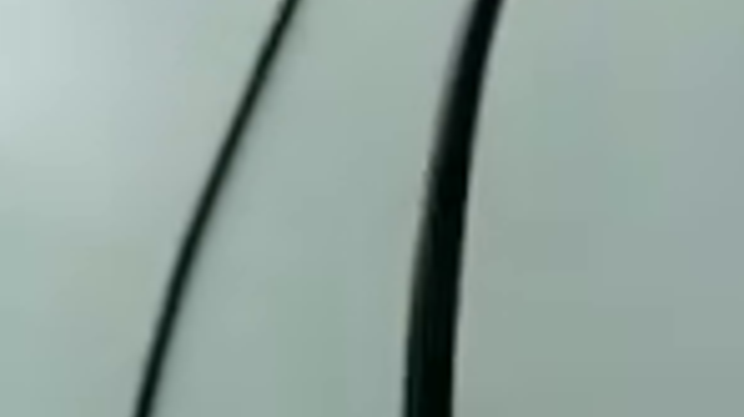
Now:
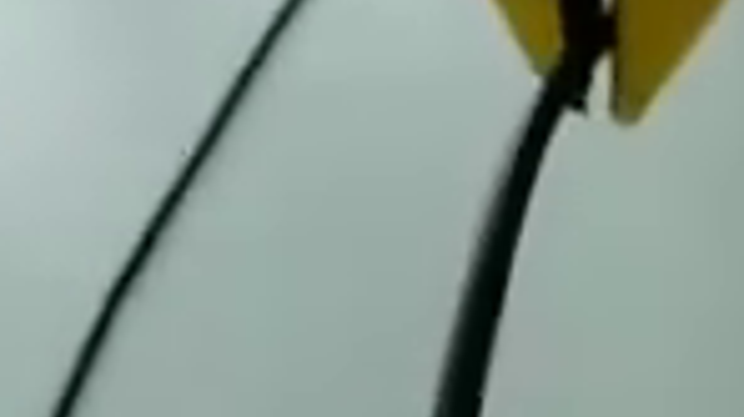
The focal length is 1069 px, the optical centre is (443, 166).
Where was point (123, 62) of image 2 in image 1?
[164, 24]
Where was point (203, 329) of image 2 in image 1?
[278, 274]
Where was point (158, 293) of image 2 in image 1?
[230, 246]
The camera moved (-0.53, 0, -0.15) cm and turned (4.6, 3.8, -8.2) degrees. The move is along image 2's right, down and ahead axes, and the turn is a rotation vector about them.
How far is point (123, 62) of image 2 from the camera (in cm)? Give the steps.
In image 1: (164, 24)
Lens distortion: too large to triangulate
Depth ≈ 53.1 cm
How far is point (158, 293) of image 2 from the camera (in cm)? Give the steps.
In image 1: (230, 246)
Lens distortion: too large to triangulate
Depth ≈ 40.5 cm
